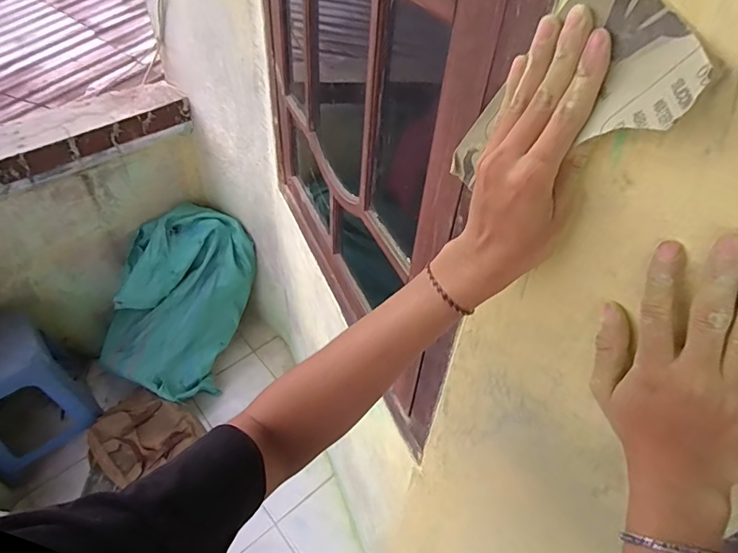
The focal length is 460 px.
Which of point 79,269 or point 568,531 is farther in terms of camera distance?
point 79,269

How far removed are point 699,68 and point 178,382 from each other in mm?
1652

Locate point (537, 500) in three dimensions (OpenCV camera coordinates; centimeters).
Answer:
(18.9, 25.5, 54.9)

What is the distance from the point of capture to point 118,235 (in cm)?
161.8

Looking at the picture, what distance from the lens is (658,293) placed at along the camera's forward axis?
30.4 cm

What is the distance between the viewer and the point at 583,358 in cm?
39.5

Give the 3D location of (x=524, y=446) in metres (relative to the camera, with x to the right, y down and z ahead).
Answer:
(0.165, 0.183, 0.516)

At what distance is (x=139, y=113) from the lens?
55.73 inches

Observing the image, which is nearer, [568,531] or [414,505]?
[568,531]

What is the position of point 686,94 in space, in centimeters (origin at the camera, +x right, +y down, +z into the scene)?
(14.9, -8.6, 23.6)

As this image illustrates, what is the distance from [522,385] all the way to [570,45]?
30.7 centimetres

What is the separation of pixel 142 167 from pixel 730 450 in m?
1.657

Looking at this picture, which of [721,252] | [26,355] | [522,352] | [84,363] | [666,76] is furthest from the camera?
[84,363]

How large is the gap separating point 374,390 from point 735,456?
23.5 cm

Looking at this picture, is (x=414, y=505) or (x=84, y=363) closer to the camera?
(x=414, y=505)

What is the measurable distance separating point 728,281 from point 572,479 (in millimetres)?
282

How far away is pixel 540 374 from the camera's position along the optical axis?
44.2 centimetres

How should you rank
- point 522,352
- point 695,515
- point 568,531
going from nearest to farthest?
point 695,515
point 522,352
point 568,531

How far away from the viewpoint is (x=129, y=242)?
1628 mm

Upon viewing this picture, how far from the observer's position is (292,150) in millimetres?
1049

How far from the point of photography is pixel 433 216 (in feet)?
1.650

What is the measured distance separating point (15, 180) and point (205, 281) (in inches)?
25.50

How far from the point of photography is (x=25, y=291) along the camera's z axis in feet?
4.773
